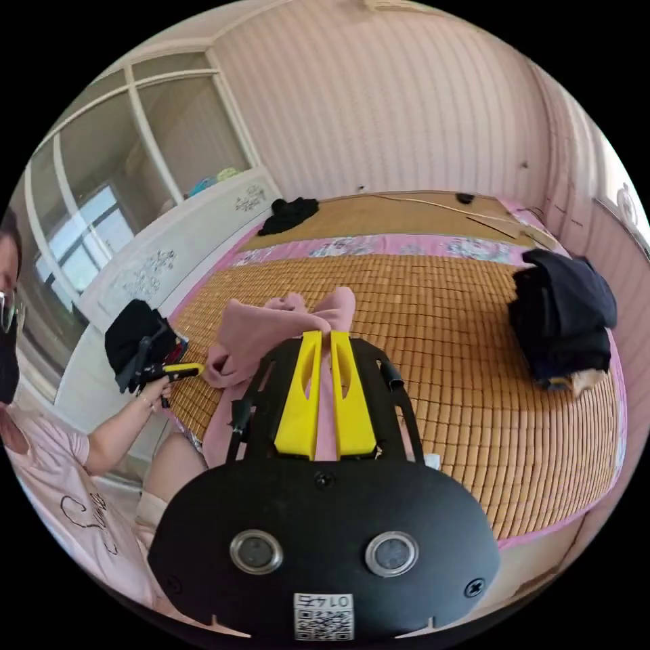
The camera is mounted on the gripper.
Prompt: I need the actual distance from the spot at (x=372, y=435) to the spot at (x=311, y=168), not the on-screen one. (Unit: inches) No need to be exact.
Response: Around 77 inches, point to point.

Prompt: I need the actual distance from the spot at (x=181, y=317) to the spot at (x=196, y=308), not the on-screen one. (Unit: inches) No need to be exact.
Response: Around 5 inches, point to point.

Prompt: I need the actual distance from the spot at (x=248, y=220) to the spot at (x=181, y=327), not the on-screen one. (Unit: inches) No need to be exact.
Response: Around 42 inches, point to point.

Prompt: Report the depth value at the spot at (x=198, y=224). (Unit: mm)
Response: About 1052 millimeters.

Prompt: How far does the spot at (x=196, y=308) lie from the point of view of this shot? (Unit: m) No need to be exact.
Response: Close to 0.93 meters.

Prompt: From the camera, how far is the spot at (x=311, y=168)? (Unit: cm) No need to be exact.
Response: 133 centimeters from the camera.

